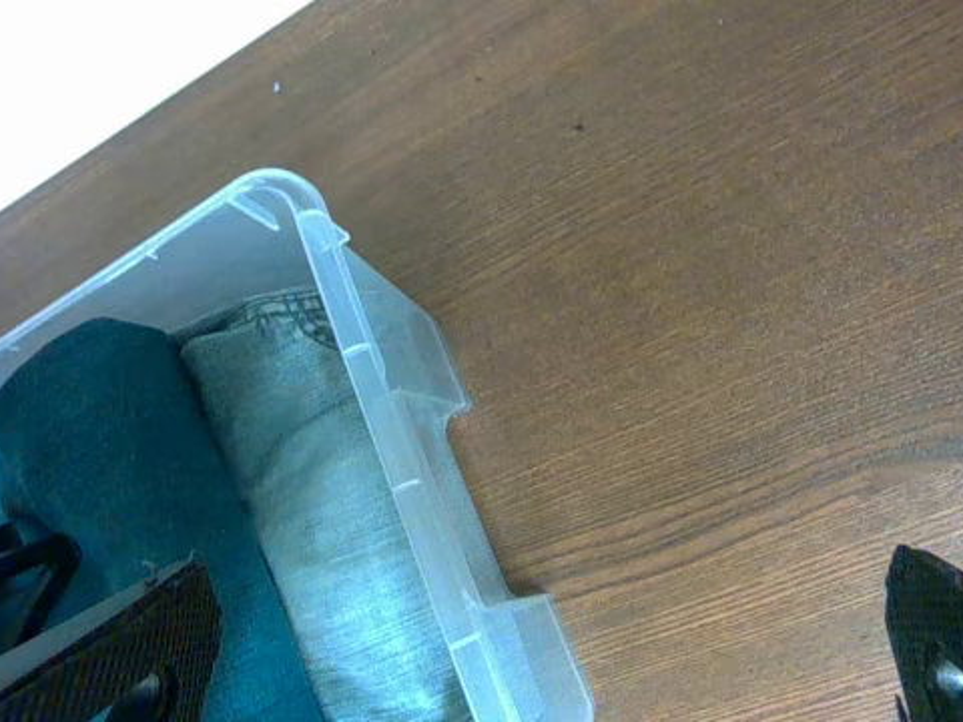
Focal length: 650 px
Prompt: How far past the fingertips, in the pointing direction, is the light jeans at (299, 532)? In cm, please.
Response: Approximately 15.3 centimeters

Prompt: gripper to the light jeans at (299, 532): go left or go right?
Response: Left

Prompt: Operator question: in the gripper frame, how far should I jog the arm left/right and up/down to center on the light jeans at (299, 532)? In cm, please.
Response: Left: 9.9 centimeters, then down: 11.5 centimeters

